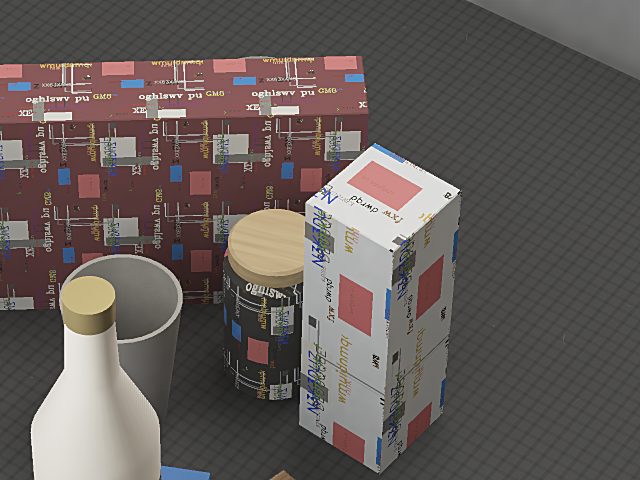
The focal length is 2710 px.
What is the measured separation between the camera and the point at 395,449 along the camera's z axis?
1.82 metres

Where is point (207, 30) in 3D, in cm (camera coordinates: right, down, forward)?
(-8.9, -16.6, 214.1)

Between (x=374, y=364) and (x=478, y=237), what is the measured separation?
0.850ft

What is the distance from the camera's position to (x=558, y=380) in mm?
1887

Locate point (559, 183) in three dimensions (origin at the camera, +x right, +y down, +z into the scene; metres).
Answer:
(0.179, -0.042, 2.027)

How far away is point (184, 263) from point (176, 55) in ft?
0.90

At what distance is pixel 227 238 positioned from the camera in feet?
6.18

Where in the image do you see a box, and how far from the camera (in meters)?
[377, 305], 1.714 meters

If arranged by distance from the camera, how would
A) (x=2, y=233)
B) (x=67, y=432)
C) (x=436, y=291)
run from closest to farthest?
(x=67, y=432) → (x=436, y=291) → (x=2, y=233)

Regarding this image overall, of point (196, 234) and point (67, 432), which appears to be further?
point (196, 234)

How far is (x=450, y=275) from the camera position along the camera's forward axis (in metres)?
1.76

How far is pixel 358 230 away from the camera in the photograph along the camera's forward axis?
1.68 metres

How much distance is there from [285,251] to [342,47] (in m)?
0.38

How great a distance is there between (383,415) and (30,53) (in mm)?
504

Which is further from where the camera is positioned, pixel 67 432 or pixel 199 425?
pixel 199 425

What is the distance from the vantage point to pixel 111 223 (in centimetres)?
186.6

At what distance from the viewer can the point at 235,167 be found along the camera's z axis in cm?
183.7

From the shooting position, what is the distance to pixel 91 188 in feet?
6.04
